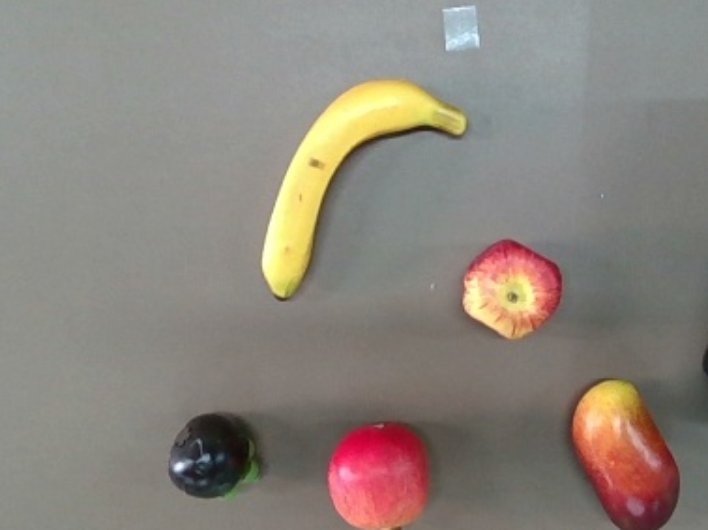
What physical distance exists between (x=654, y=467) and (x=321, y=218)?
307 millimetres

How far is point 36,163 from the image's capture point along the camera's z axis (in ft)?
1.877

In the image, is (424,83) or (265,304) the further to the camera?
(265,304)

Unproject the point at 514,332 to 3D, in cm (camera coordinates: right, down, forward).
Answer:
(10.9, 4.6, 48.8)

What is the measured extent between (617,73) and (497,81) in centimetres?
8.7

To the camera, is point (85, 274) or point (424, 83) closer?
point (424, 83)

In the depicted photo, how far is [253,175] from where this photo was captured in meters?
0.556

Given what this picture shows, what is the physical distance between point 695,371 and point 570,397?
99 mm

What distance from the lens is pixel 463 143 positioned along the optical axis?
1.757ft

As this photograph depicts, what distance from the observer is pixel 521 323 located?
0.485 meters

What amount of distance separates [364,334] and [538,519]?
20.7 centimetres

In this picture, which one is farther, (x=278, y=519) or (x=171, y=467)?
(x=278, y=519)

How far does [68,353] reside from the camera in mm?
593

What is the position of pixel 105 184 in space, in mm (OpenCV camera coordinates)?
(-188, -61, 569)

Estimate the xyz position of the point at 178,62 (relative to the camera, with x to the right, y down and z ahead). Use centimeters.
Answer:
(-12.8, -14.9, 54.9)

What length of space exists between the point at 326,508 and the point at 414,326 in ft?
0.553

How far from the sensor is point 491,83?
52.7 cm

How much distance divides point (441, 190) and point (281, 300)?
0.476ft

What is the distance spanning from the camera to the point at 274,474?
59.0 cm

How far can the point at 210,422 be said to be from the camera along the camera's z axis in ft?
1.823

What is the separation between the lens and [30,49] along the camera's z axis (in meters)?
0.559
